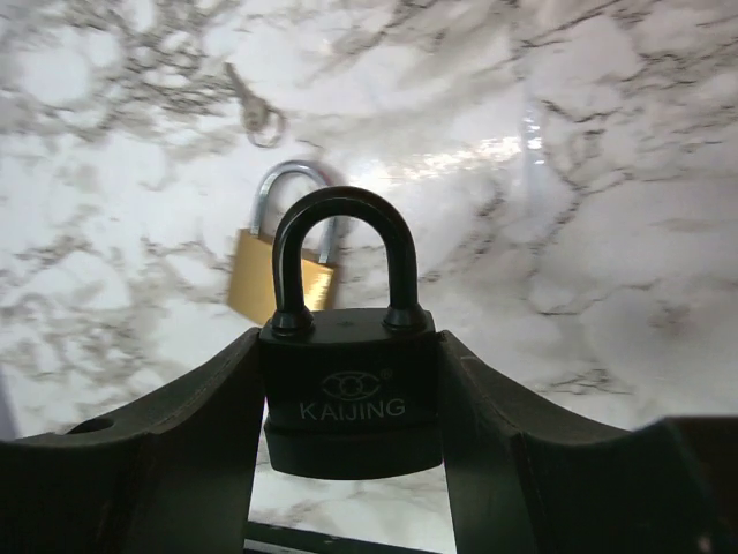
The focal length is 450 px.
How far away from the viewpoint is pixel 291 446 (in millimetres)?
133

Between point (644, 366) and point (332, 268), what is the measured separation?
0.531 feet

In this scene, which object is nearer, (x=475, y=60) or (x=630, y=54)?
(x=630, y=54)

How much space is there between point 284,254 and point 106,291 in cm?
29.2

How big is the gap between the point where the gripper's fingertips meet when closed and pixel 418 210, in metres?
0.11

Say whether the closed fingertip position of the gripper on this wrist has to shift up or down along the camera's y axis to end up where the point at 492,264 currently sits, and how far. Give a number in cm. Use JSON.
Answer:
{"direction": "up", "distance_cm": 2.8}

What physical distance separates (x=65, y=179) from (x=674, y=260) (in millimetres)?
406

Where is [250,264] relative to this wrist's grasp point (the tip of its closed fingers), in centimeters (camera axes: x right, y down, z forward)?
(-6.6, -2.9, 11.9)

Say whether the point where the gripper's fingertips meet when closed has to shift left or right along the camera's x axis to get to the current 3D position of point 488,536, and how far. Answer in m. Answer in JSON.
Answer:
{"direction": "right", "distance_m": 0.027}

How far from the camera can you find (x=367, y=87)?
0.23 meters

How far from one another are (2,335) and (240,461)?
0.45 metres

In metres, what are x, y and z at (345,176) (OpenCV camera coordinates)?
(-0.015, -0.059, 0.250)

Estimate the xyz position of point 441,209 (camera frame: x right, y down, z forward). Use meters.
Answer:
(0.035, -0.037, 0.232)

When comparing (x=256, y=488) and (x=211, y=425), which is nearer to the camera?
(x=211, y=425)

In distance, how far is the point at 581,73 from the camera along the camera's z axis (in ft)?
0.64

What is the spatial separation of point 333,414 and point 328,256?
13.7 cm

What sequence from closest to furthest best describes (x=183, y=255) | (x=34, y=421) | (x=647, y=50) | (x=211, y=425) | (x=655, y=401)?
(x=211, y=425)
(x=647, y=50)
(x=655, y=401)
(x=183, y=255)
(x=34, y=421)

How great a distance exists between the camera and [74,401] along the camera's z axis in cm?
40.3

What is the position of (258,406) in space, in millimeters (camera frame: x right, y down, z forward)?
(-32, 35, 127)

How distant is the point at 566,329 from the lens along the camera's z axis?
0.718 feet

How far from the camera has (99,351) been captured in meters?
0.37

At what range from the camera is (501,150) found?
0.21 meters

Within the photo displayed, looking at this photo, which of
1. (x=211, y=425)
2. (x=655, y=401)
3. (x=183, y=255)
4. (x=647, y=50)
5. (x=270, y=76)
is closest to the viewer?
(x=211, y=425)

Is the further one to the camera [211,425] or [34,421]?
[34,421]

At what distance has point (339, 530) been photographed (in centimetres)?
30.5

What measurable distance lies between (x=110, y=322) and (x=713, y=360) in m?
0.40

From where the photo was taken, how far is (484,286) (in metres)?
0.23
